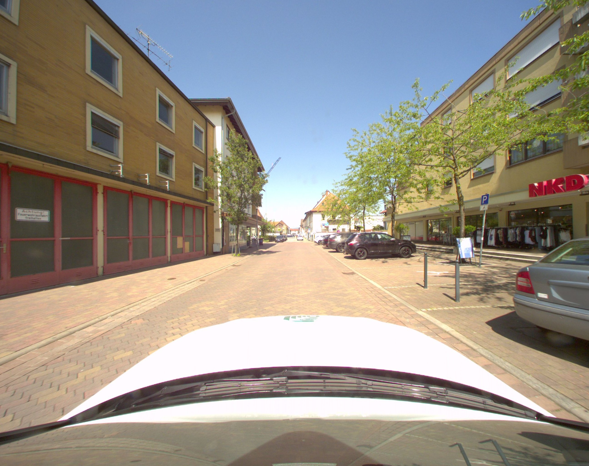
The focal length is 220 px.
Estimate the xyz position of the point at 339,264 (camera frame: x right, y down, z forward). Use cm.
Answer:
(216, 171, 1159)

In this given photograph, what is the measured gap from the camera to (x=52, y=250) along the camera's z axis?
6880 mm

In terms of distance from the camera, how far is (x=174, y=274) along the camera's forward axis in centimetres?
891

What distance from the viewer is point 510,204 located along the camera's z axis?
12299 mm

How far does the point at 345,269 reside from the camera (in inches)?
393

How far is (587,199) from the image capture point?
1002 centimetres

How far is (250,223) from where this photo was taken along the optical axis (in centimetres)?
2852

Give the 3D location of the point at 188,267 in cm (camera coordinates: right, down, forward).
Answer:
(-538, 173, 1072)

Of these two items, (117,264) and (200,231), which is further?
(200,231)

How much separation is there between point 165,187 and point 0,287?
736 cm

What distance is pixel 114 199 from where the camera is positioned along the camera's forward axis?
8979mm

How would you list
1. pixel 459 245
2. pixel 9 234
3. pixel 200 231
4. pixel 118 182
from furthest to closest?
1. pixel 200 231
2. pixel 459 245
3. pixel 118 182
4. pixel 9 234

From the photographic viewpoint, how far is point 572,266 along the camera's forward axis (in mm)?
2563

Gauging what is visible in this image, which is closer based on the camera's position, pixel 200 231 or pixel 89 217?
pixel 89 217

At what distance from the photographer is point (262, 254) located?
17514 millimetres

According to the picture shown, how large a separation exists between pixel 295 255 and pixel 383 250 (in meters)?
6.13

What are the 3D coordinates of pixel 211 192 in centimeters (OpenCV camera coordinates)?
(-673, -298, 1697)

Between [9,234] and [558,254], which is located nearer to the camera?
[558,254]

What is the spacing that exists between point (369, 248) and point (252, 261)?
23.3 feet

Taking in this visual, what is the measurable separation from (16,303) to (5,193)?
3010mm

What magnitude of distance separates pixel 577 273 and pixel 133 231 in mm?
12813

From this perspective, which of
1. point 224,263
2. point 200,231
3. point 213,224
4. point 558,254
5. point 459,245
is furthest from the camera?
point 213,224

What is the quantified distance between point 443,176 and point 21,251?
22.1 metres
